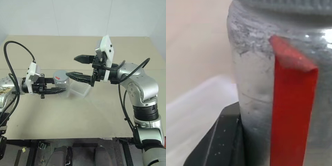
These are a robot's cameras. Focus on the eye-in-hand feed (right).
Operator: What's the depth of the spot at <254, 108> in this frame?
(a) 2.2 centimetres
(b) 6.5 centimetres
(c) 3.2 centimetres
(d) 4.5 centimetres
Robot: (b) 6.5 centimetres
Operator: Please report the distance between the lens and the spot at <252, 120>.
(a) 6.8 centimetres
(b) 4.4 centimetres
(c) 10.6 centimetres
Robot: (a) 6.8 centimetres
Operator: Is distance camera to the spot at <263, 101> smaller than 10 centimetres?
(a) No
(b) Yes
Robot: (b) Yes
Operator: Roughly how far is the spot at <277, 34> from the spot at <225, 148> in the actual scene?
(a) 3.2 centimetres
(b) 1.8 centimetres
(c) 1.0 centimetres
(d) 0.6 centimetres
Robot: (a) 3.2 centimetres
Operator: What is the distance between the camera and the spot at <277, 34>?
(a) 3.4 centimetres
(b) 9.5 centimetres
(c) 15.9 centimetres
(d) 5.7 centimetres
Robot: (d) 5.7 centimetres
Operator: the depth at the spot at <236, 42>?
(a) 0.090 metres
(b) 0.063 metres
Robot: (b) 0.063 metres
